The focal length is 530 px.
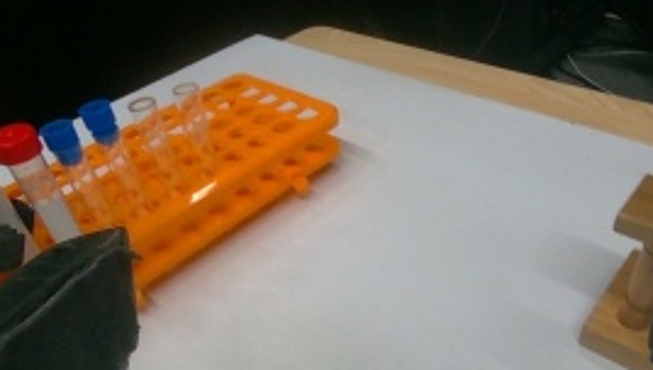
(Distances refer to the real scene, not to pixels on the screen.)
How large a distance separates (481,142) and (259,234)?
0.611 ft

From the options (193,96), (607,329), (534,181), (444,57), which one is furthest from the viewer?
(444,57)

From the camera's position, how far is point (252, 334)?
11.38 inches

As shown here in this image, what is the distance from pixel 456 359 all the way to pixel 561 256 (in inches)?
3.82

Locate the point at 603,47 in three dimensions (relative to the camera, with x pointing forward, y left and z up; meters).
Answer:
(1.890, -0.985, 0.488)

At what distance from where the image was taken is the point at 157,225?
305 millimetres

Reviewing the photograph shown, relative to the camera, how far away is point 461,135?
423mm

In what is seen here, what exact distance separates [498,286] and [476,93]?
0.269 m

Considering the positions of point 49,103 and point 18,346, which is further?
point 49,103

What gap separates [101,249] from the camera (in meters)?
0.079

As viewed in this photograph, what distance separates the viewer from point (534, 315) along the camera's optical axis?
274mm

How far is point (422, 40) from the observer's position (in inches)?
64.58

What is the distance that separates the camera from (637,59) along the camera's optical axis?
179.7cm

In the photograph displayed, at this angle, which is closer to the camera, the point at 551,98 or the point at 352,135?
the point at 352,135

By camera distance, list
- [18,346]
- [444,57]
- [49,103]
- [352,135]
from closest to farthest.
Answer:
[18,346] < [352,135] < [444,57] < [49,103]

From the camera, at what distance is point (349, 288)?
30.7cm

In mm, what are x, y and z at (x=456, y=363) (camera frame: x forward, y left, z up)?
(257, -65, -89)

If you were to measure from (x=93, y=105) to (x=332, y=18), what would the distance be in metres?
1.495

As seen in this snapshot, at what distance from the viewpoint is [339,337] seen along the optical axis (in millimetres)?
280

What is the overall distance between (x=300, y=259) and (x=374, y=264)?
4.7 centimetres

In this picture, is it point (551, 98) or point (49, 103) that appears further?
point (49, 103)

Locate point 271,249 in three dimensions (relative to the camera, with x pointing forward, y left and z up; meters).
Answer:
(0.344, 0.036, -0.042)

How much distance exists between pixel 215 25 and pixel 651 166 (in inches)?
45.95
